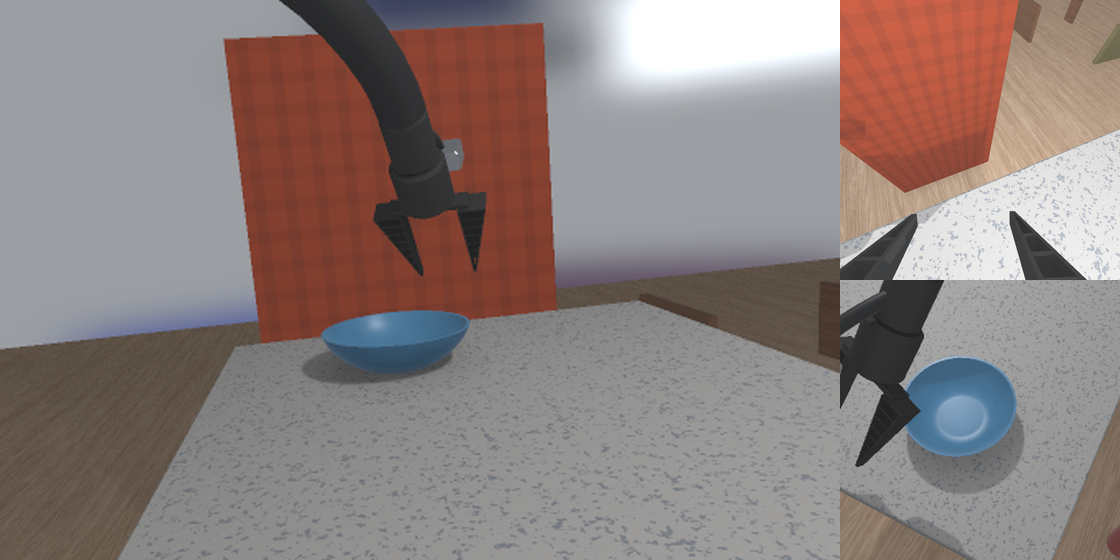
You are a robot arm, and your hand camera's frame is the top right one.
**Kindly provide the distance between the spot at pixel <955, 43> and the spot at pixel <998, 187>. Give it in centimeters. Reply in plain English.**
Straight-line distance, the spot at pixel <955, 43> to the spot at pixel <998, 187>: 36.6 cm.

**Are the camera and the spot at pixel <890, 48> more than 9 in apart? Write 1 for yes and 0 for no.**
1

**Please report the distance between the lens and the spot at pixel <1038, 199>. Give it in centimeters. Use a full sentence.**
In camera coordinates, the spot at pixel <1038, 199> has a depth of 19.2 cm.

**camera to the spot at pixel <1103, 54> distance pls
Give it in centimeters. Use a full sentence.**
The spot at pixel <1103, 54> is at a depth of 170.3 cm.

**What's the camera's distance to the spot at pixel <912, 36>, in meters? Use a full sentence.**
Along the camera's viewing axis, the spot at pixel <912, 36> is 0.354 m out.

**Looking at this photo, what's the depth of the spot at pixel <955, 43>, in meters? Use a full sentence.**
The spot at pixel <955, 43> sits 0.401 m from the camera.

